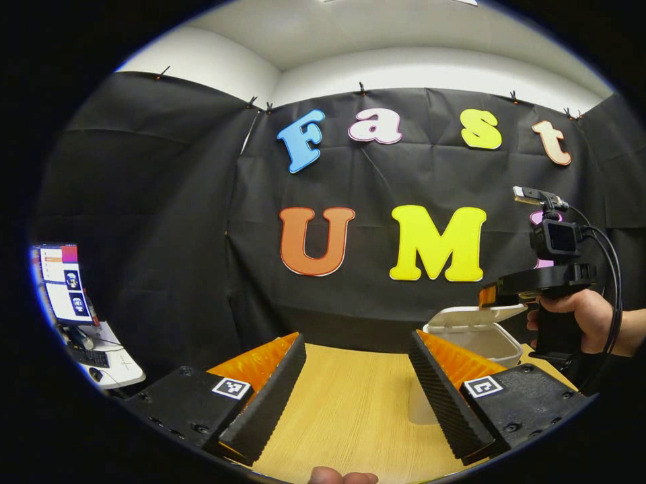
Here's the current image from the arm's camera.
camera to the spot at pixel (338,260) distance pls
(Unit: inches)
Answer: 30.7 inches
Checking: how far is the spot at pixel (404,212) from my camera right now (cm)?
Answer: 69.9 centimetres
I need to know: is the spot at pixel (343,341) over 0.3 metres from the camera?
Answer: yes
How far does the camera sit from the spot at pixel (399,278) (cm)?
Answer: 70.7 centimetres
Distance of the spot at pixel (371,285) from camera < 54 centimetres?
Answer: no
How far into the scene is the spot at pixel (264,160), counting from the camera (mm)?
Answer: 903 millimetres
